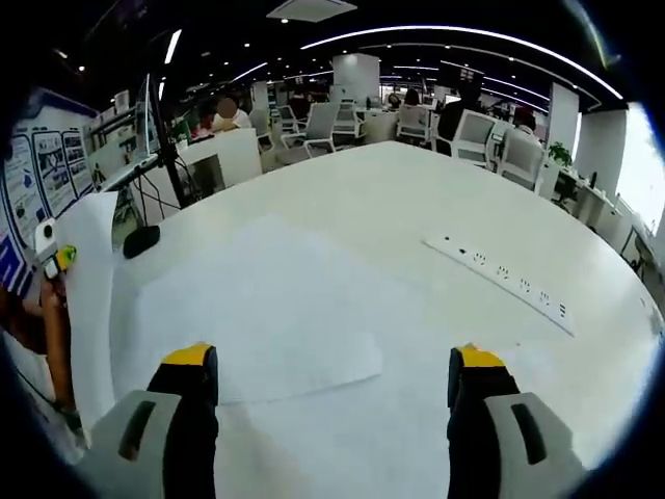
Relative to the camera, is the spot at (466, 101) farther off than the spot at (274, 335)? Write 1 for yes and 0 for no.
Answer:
1
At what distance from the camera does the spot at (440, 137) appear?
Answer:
1727 mm
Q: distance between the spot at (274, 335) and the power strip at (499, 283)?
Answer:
280 mm
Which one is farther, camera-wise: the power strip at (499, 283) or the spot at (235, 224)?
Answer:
the spot at (235, 224)
